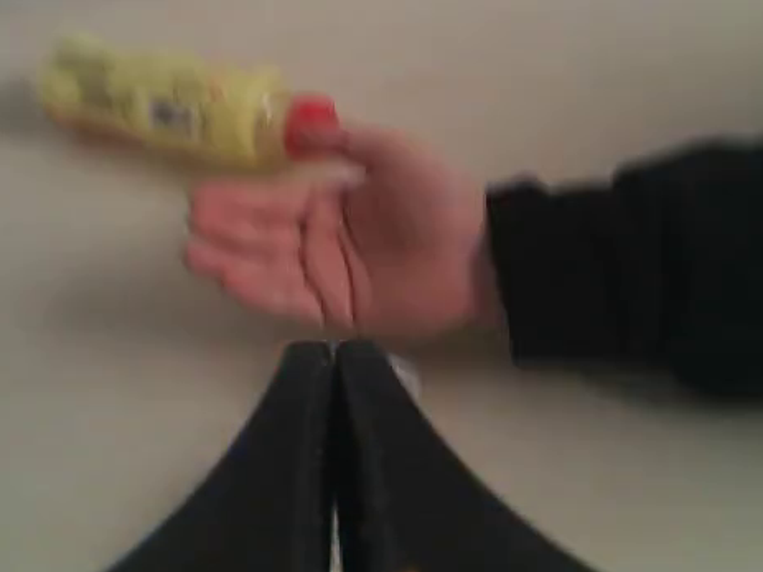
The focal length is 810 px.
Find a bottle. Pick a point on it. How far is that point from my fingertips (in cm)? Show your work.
Where the fingertips would meet: pixel (334, 405), depth ≈ 12.0 cm
Bottle: pixel (224, 116), depth ≈ 47.2 cm
Ahead = object depth − fingertip depth = 47.2 − 12.0 = 35.2 cm
Right of the fingertips ≈ -5.9 cm
Down from the fingertips ≈ -6.9 cm
Total distance = √(ahead² + right² + down²) = √(35.2² + (-5.9)² + (-6.9)²) = 36.4 cm
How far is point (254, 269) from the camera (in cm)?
36.3
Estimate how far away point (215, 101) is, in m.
0.473
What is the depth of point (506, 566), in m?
0.065
